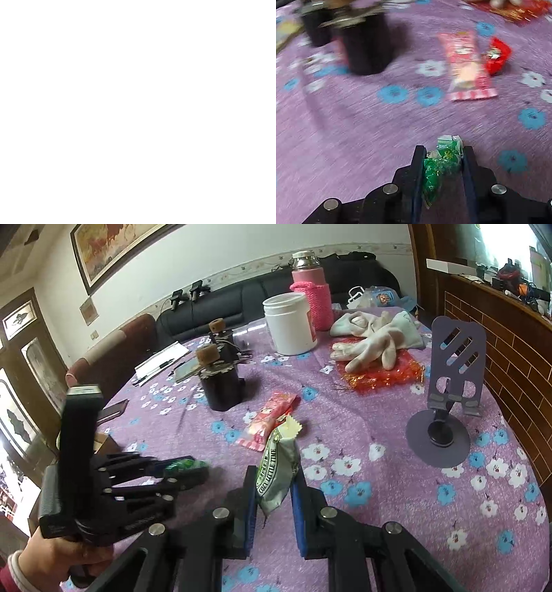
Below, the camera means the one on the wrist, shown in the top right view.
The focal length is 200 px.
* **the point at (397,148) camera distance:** 0.148 m
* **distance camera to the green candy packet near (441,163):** 0.104 m
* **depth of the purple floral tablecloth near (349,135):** 0.156 m
